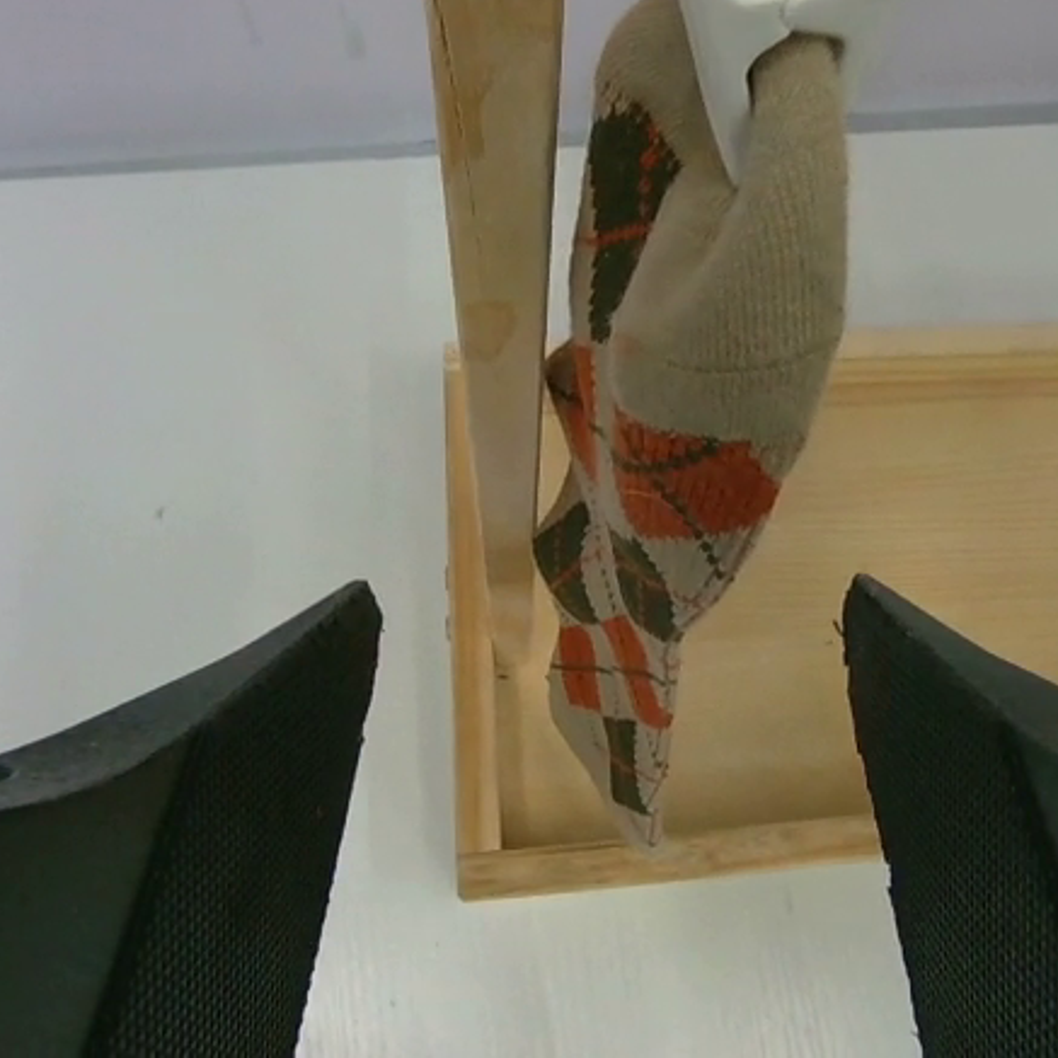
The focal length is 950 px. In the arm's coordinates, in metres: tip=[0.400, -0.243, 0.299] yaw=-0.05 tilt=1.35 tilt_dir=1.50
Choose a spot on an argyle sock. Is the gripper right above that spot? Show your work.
Argyle sock: pixel (705, 282)
Where the gripper would land: (536, 824)
Offset right in the image: about 0.005 m
Offset up in the image: about 0.014 m
Image right, in the arm's axes = (cos(yaw), sin(yaw)) = (cos(-0.05), sin(-0.05)) = (0.999, -0.050)
Image up, in the arm's axes = (-sin(yaw), cos(yaw)) = (0.050, 0.999)
Move = offset right * image right + offset up * image up = 0.005 * (0.999, -0.050) + 0.014 * (0.050, 0.999) = (0.006, 0.014) m
Target = tip + move = (0.400, -0.243) + (0.006, 0.014) = (0.406, -0.229) m
Distance to move = sqrt(0.006^2 + 0.014^2) = 0.015 m
Lined up (within 0.02 m)? 0.015 < 0.02, so yes
